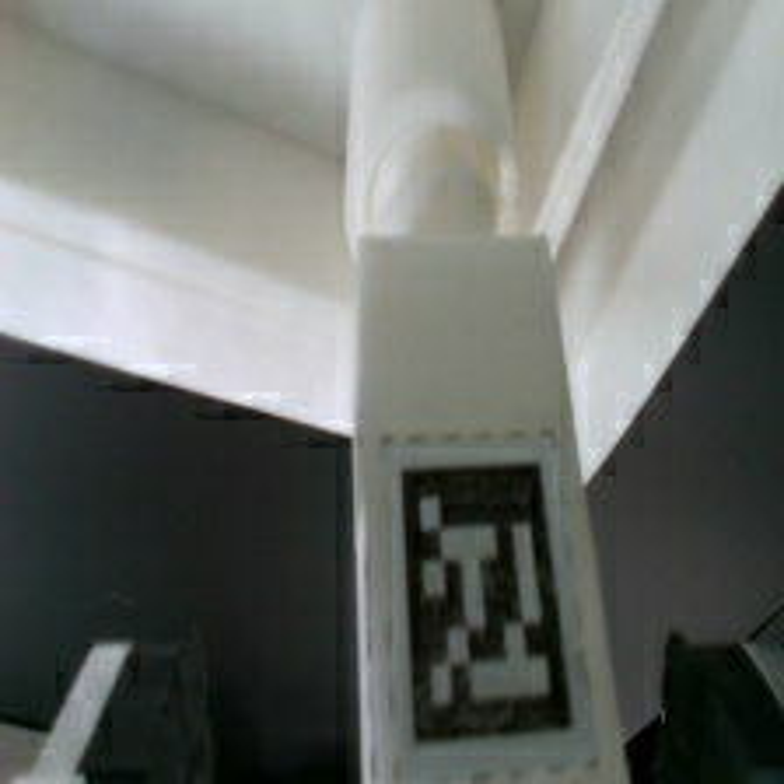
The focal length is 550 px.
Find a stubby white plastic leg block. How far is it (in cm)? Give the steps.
Location: (484, 645)
Endpoints: (360, 514), (584, 508)
Apparent size = √((584 − 360)² + (514 − 508)²) = 224 px
Actual size ≈ 3.1 cm
Depth = focal length × actual size ÷ apparent size = 550 × 3.1 ÷ 224 = 7.6 cm
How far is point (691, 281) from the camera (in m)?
0.112
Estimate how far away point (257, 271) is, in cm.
11.4
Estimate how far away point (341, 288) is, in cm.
11.8
